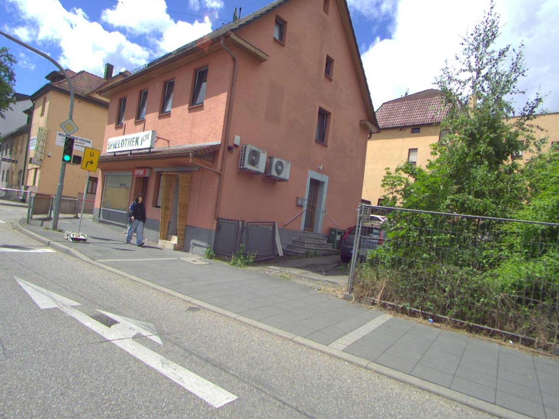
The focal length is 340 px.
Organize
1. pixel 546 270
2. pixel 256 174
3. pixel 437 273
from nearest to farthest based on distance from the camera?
pixel 546 270 < pixel 437 273 < pixel 256 174

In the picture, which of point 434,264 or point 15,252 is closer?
point 434,264

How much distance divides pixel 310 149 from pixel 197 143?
15.2 ft

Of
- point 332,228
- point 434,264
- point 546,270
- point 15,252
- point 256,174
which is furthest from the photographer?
point 332,228

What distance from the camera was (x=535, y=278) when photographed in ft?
19.0

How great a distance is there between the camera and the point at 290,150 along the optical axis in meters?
13.0

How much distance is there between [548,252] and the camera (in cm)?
649

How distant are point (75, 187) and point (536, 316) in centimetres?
2928

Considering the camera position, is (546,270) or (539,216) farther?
(539,216)

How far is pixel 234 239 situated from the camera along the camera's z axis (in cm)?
1040

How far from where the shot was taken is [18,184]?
99.2 feet

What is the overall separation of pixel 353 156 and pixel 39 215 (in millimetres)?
14264

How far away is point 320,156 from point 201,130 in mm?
5241

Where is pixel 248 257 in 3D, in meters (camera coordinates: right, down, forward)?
(-0.90, 1.33, 9.96)

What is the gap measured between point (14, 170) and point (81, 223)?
2210 centimetres

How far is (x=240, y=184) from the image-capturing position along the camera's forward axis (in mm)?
11260

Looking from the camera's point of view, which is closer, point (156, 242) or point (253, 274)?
point (253, 274)

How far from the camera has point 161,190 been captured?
43.3ft

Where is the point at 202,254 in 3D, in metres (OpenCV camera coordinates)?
(-2.38, 1.33, 10.59)

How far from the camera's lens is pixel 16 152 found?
105 ft

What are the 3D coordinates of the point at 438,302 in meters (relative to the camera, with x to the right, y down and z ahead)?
(3.40, 1.91, 7.41)

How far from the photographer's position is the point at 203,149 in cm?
1013

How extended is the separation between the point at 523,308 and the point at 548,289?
1.81ft
